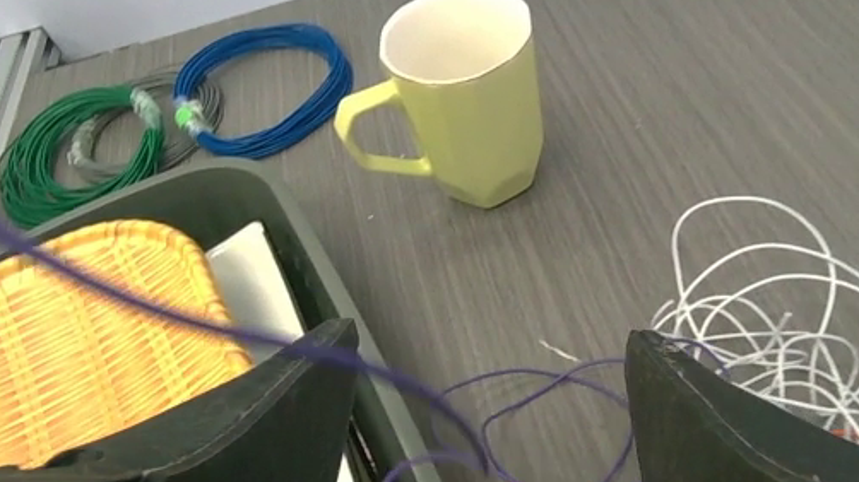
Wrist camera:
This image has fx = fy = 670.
What's the approach-axis offset to the pale yellow mug seen at (457, 55) from the fingertips?
26.5 centimeters.
Which direction and how far sideways to align the fingertips with the pale yellow mug seen at (457, 55)?
Left by 2.4 centimeters.
